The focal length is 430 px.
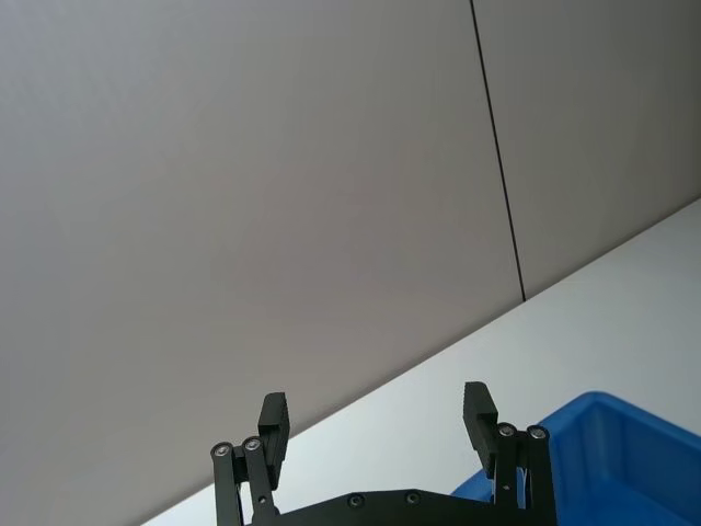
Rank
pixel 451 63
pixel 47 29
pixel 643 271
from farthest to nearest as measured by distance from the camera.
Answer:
pixel 643 271 > pixel 451 63 > pixel 47 29

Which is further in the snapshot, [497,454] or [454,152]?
[454,152]

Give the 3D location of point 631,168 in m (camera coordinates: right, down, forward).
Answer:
(0.403, -0.127, 0.618)

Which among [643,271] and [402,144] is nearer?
[402,144]

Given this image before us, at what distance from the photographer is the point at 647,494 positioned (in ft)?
0.941

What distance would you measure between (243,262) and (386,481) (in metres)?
0.232

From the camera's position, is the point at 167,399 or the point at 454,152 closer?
the point at 167,399

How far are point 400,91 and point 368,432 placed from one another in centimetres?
34.6

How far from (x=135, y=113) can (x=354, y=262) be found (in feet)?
0.793

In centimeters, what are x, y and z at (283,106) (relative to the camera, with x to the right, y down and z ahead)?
(-6.3, -13.7, 39.4)

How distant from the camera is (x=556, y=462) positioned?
0.282 meters

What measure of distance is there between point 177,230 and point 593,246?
0.554m

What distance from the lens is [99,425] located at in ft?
1.232

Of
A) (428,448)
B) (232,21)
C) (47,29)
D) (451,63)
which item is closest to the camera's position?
(47,29)

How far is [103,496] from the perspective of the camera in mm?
386

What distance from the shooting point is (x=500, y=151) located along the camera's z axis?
51.2cm

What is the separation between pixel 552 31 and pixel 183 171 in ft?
1.483

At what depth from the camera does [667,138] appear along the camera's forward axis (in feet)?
2.095

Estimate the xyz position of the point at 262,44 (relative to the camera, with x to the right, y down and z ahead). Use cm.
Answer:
(-7.9, -18.6, 37.6)

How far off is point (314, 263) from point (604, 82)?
0.454 meters

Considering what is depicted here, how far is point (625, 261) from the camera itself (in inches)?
23.10

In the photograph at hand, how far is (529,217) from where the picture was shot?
1.813 feet

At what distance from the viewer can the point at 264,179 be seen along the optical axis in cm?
39.9
